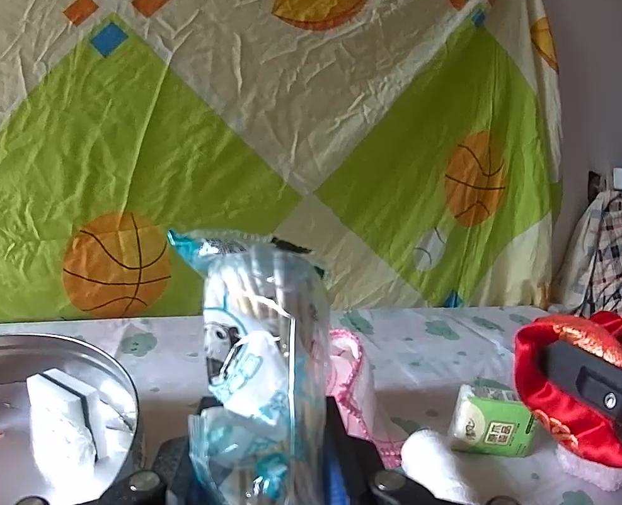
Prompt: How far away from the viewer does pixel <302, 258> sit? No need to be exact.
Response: About 13 centimetres.

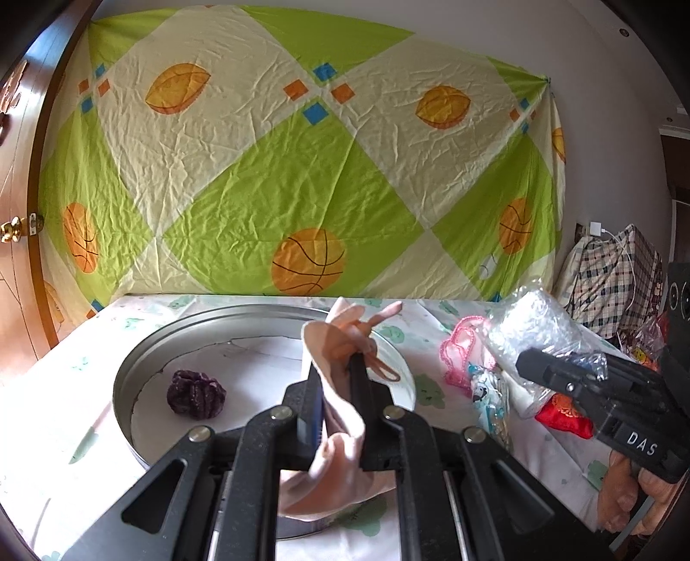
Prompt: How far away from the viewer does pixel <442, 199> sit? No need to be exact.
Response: About 51 centimetres.

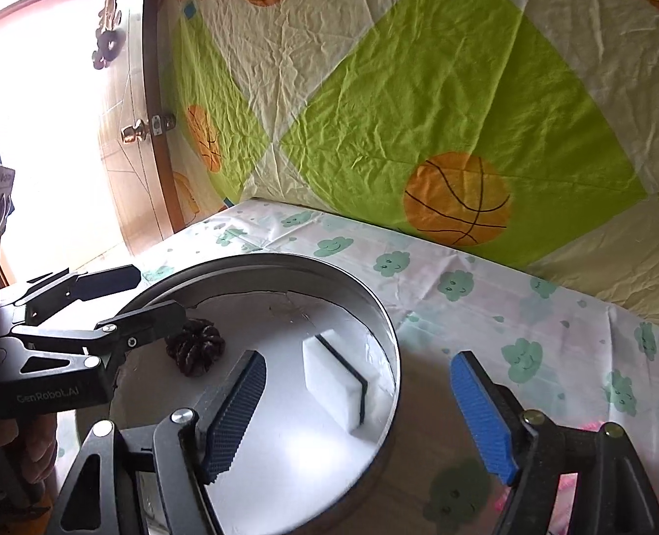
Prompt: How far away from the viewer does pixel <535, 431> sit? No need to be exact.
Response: About 6 centimetres.

